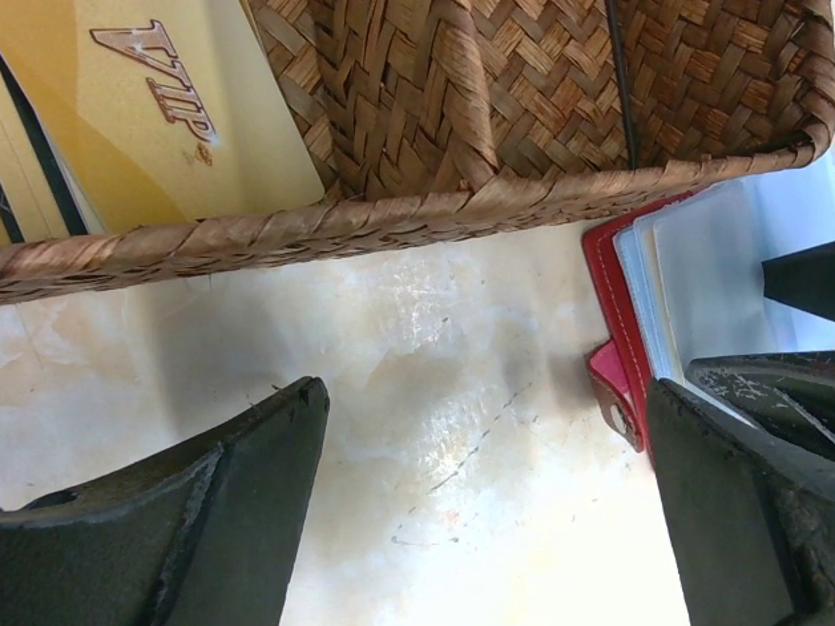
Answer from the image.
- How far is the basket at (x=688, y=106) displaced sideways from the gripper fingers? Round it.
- Roughly 7 centimetres right.
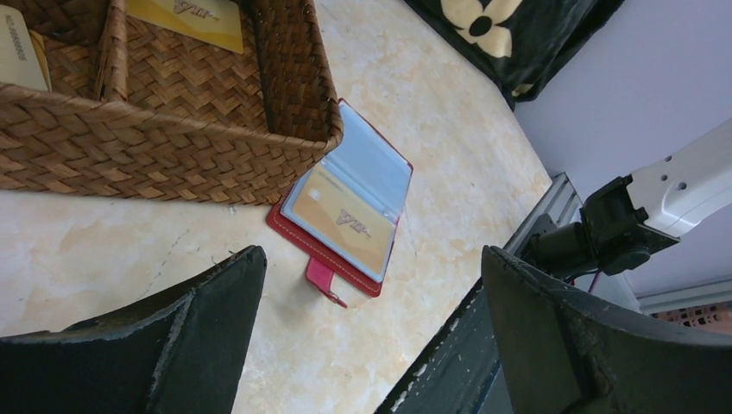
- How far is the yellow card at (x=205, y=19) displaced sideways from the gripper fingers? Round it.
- Roughly 13 centimetres left.
